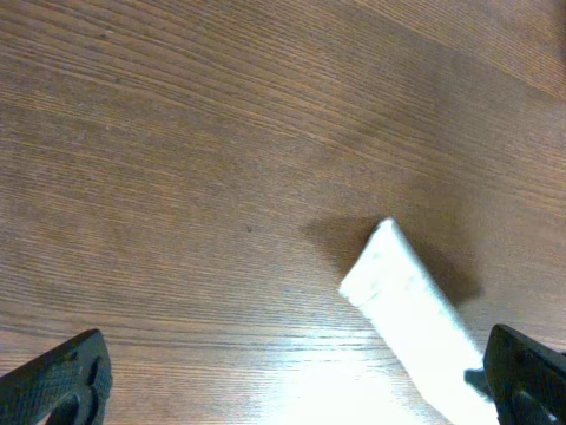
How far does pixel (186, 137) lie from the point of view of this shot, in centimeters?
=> 25.4cm
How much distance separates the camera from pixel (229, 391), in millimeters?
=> 291mm
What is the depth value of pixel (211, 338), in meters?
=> 0.280m
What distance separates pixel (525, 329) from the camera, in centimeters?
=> 38.4cm
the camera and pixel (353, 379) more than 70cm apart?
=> no
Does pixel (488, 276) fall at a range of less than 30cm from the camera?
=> no
